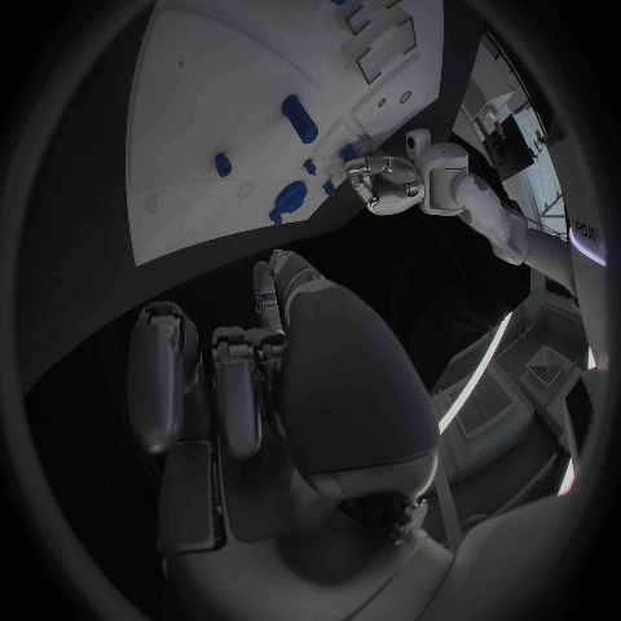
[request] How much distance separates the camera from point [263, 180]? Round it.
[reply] ~8 inches.
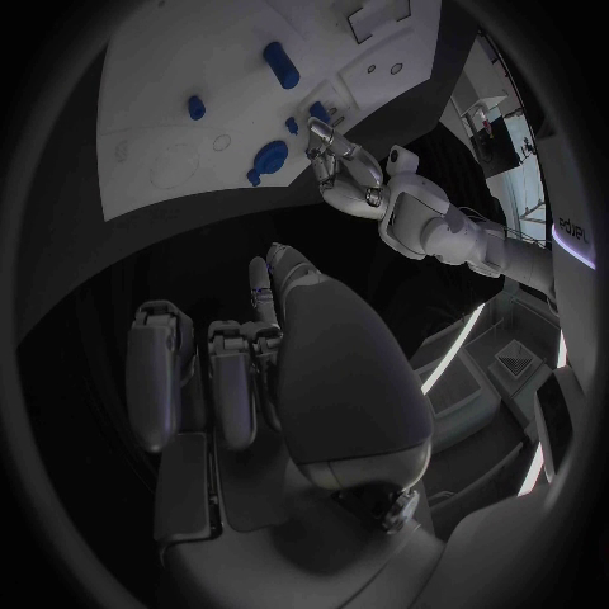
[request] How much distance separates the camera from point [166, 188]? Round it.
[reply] ~6 inches.
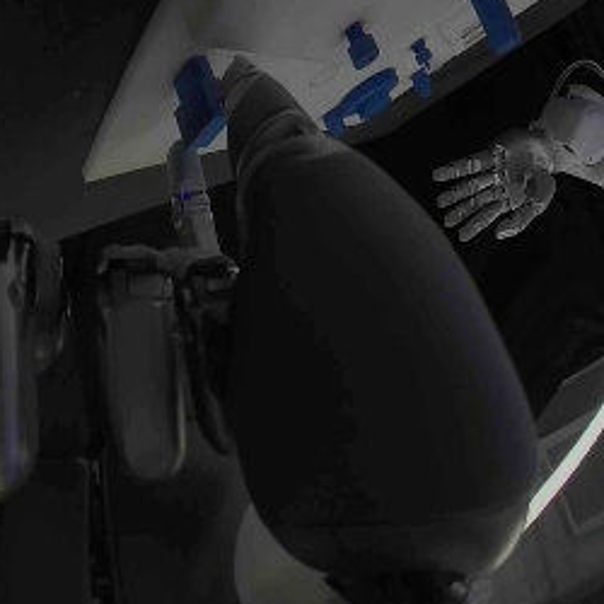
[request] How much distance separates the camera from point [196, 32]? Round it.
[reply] ~3 inches.
